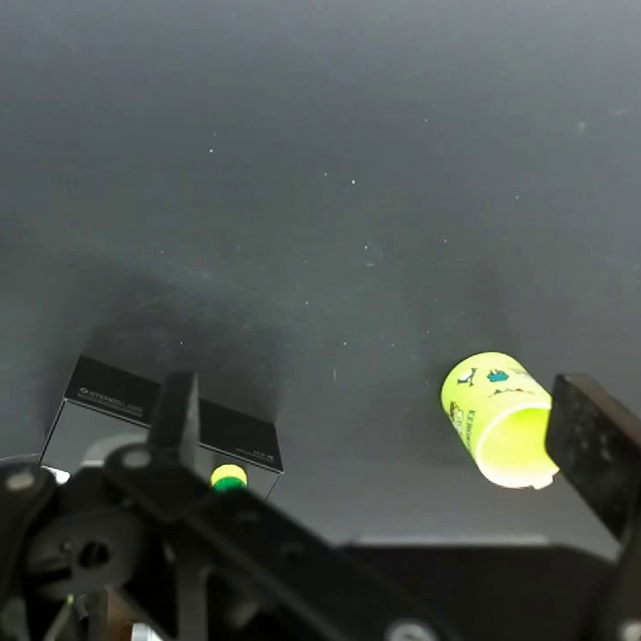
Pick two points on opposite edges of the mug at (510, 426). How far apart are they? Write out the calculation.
True size ≈ 13.2 cm
Endpoints: (469, 356), (545, 486)
Size in the image = √((545 − 469)² + (486 − 356)²) = 151 px
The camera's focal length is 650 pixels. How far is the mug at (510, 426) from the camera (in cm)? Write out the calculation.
Depth = focal length × true size ÷ size in the image = 650 × 13.2 ÷ 151 = 56.8 cm
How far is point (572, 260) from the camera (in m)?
0.591
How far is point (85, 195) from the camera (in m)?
0.539
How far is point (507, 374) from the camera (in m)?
0.585
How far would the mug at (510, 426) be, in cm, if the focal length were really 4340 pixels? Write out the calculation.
Depth = focal length × true size ÷ size in the image = 4340 × 13.2 ÷ 151 = 379.4 cm
